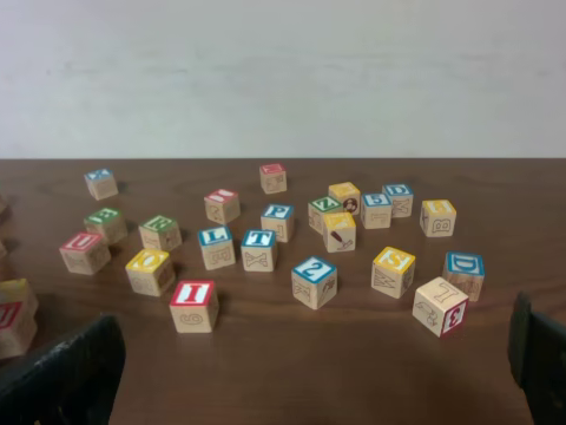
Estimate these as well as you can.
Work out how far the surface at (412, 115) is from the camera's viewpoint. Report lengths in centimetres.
roughly 57.2 cm
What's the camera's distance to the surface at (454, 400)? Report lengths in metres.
roughly 0.255 m
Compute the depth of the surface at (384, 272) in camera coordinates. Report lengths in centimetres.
roughly 33.6 cm
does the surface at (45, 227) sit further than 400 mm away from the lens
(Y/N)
Y
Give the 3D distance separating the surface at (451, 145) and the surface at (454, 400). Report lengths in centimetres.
roughly 43.7 cm
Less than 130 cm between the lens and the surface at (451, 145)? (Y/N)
Y
